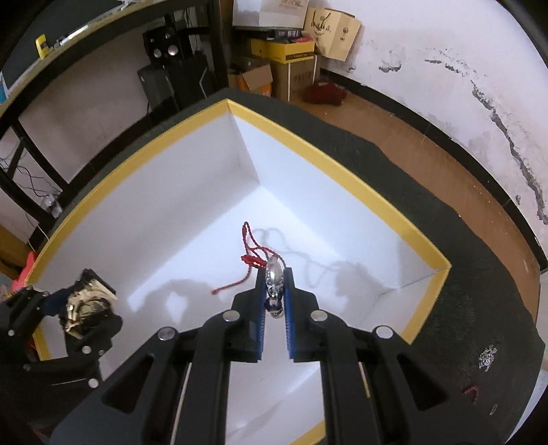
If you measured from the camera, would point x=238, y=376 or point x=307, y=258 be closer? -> point x=238, y=376
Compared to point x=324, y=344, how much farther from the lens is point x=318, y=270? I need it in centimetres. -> 14.2
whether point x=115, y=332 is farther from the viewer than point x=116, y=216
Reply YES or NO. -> NO
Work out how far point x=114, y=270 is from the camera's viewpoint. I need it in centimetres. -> 20.3
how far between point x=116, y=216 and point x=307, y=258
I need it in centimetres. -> 20.3
